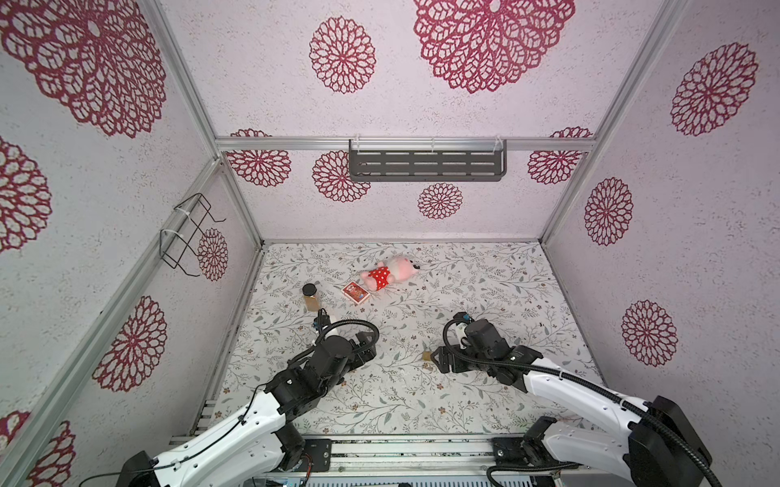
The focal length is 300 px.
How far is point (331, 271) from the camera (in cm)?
114.1
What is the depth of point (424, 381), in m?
0.875
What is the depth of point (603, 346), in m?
0.956
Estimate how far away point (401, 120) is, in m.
0.913
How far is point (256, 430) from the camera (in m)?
0.497
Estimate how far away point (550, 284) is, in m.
1.104
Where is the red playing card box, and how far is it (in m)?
(355, 291), 1.055 m
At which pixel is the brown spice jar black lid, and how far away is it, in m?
(312, 302), 0.980 m
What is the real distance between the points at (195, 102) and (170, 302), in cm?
55.0
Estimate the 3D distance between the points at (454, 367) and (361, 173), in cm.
70.3
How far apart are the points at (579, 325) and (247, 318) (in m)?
1.134
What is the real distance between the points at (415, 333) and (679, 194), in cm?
75.4
